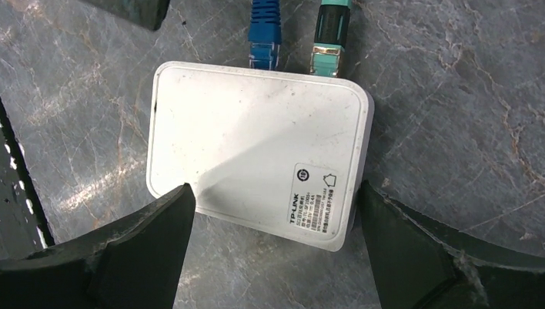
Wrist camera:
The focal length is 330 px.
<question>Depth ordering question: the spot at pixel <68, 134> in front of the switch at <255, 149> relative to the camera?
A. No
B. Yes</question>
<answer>A</answer>
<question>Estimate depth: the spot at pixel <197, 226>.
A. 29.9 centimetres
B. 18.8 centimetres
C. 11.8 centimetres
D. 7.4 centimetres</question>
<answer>B</answer>
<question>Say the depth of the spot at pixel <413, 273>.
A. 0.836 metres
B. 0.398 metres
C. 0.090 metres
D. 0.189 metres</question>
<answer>C</answer>
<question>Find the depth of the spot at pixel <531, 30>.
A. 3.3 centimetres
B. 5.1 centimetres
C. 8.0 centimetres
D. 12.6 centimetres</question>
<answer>D</answer>
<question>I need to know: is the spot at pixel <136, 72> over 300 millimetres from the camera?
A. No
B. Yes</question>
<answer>A</answer>
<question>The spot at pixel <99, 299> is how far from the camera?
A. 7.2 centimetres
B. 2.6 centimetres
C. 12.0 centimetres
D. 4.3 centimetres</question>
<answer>A</answer>
